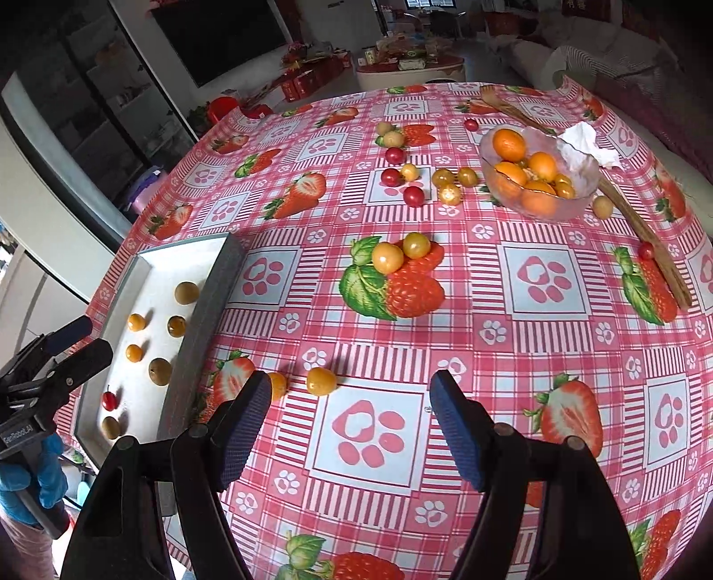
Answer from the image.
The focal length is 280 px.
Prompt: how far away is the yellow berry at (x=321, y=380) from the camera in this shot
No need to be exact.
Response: ~18 centimetres.

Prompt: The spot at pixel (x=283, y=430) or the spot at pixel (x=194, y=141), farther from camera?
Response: The spot at pixel (x=194, y=141).

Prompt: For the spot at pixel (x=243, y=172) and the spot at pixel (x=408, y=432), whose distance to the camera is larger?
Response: The spot at pixel (x=243, y=172).

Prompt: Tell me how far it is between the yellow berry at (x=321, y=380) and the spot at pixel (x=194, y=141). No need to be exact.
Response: ~223 centimetres.

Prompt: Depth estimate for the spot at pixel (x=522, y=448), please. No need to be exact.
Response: ~6 centimetres.

